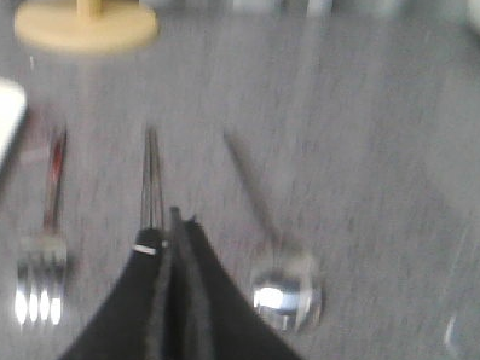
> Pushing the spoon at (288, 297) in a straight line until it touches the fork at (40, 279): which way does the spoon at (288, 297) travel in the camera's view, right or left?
left
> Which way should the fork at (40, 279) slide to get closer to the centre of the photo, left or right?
right
